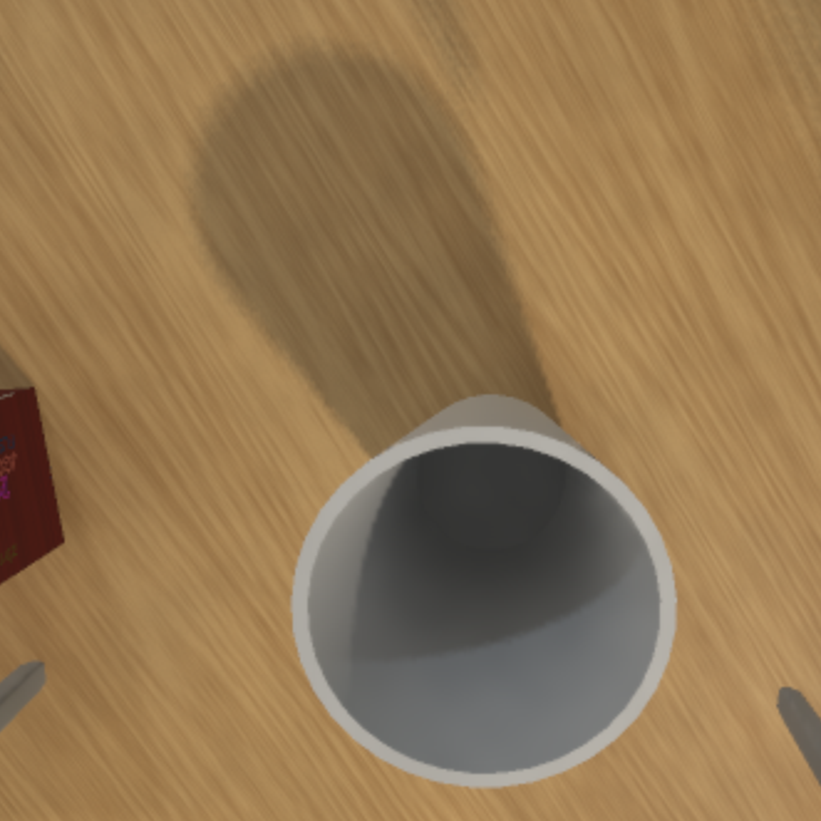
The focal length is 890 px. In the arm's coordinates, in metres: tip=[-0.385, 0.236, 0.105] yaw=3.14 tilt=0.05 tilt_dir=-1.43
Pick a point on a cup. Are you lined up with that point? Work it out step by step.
Cup: at (484, 599)
Where the gripper would land: (458, 470)
Offset right in the picture ~ 0.009 m
Offset up in the picture ~ -0.028 m
Picture right, in the arm's axes = (cos(yaw), sin(yaw)) = (cos(3.14), sin(3.14)) = (-1.000, 0.002)
Picture up, in the arm's axes = (-sin(yaw), cos(yaw)) = (-0.002, -1.000)
Move = offset right * picture right + offset up * picture up = 0.009 * (-1.000, 0.002) + (-0.028) * (-0.002, -1.000) = (-0.009, 0.028) m
Goal = tip + move = (-0.385, 0.236) + (-0.009, 0.028) = (-0.394, 0.264) m
Length of the move = sqrt((-0.009)**2 + 0.028**2) = 0.029 m
Lined up (within 0.02 m)? 0.029 >= 0.02, so no
